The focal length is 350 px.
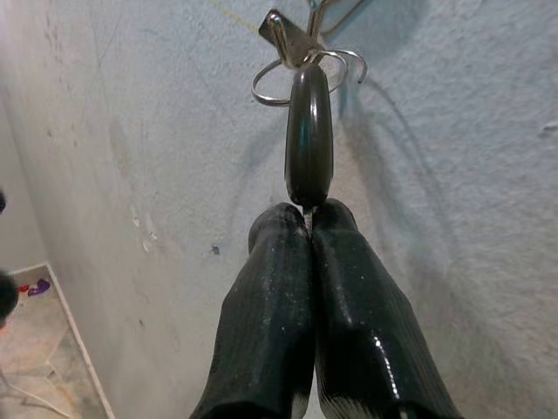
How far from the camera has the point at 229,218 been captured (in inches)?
7.53

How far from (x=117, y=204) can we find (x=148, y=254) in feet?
0.28

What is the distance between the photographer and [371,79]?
0.11m

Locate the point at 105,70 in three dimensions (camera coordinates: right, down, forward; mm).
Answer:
(-149, -115, 303)

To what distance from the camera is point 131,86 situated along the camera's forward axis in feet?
0.87

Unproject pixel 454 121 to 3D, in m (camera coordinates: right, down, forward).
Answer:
(0.047, -0.022, 0.093)

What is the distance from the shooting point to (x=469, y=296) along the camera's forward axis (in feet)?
0.33

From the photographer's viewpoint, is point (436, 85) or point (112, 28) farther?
point (112, 28)

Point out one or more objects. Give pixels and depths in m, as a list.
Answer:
- black-headed key [309, 131]: 0.085 m

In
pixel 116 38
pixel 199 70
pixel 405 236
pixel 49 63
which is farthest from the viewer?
pixel 49 63

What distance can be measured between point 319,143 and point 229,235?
4.70 inches

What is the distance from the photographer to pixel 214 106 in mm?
177

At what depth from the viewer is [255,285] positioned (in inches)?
2.54

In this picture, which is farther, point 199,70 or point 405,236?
point 199,70

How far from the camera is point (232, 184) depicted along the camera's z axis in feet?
0.60

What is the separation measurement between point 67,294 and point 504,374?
117.8 centimetres

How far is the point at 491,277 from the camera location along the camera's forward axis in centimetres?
9.5

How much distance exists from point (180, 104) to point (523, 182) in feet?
0.58
